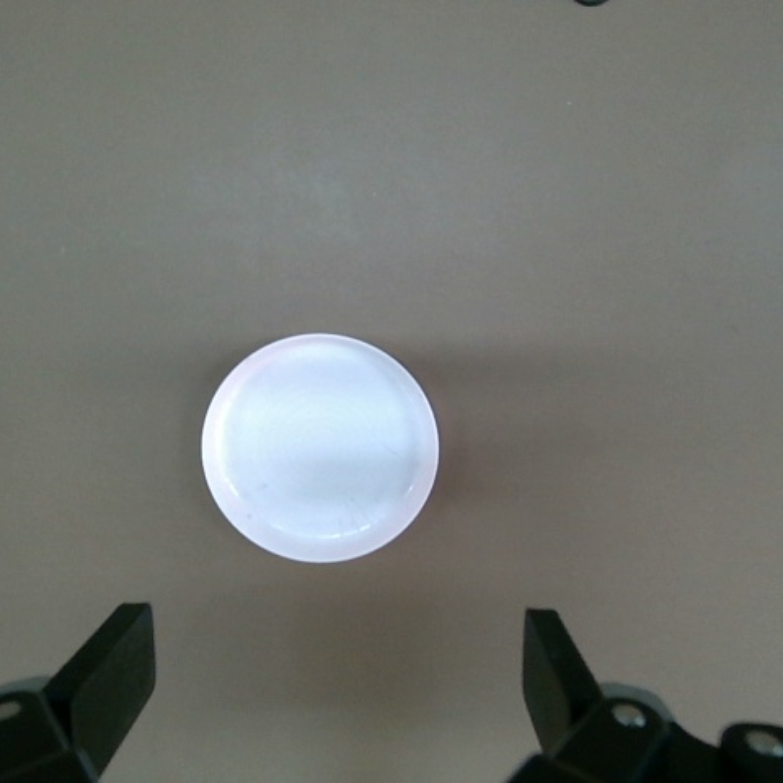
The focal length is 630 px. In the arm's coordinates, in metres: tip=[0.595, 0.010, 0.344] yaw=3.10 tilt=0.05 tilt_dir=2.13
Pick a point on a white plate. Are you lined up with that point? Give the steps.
White plate: at (322, 441)
Where the gripper would land: (355, 402)
Offset right in the image ≈ -0.028 m
Offset up in the image ≈ -0.031 m
Image right, in the arm's axes = (cos(yaw), sin(yaw)) = (cos(3.10), sin(3.10)) = (-0.999, 0.042)
Image up, in the arm's axes = (-sin(yaw), cos(yaw)) = (-0.042, -0.999)
Move = offset right × image right + offset up × image up = -0.028 × (-0.999, 0.042) + (-0.031) × (-0.042, -0.999) = (0.029, 0.030) m
New position = tip + move = (0.595, 0.010) + (0.029, 0.030) = (0.624, 0.040) m
Distance to move = √(0.029² + 0.030²) = 0.042 m
Lined up (within 0.02 m)? 0.042 ≥ 0.02, so no
